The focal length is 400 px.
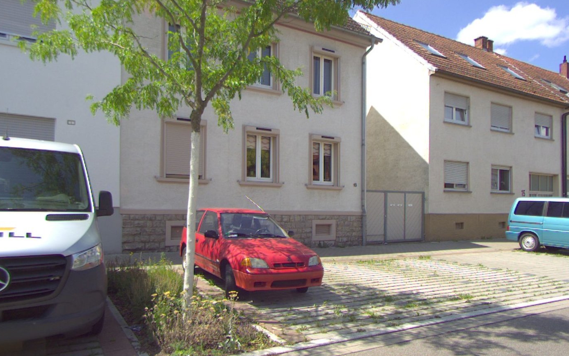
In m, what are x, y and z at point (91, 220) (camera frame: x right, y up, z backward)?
(-2.03, -0.42, -4.13)

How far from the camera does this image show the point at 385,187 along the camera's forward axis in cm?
1622

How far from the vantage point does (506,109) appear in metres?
20.9

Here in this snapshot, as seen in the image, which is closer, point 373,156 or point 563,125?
point 373,156

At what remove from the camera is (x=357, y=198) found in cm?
1512

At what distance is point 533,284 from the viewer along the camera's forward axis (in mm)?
7924

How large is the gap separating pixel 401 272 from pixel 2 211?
23.8ft

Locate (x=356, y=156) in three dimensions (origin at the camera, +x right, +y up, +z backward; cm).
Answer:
(267, 76, -1519)

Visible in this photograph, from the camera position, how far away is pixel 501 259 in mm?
11066

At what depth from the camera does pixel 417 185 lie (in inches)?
689

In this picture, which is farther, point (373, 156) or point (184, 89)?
point (373, 156)

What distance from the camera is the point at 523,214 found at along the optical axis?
582 inches

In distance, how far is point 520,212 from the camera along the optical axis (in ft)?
48.8

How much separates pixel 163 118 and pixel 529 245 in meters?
13.2

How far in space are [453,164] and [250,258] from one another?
49.2 feet

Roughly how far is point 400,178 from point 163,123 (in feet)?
37.2

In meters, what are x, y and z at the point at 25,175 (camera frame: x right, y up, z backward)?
(-3.58, 0.03, -5.42)

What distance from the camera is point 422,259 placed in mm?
10653

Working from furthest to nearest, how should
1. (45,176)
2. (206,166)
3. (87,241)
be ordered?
(206,166) → (45,176) → (87,241)

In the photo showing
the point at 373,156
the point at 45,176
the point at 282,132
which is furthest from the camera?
the point at 373,156

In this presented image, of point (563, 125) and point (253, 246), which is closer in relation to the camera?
point (253, 246)

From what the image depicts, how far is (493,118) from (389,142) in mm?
5393

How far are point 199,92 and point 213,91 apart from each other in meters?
2.16
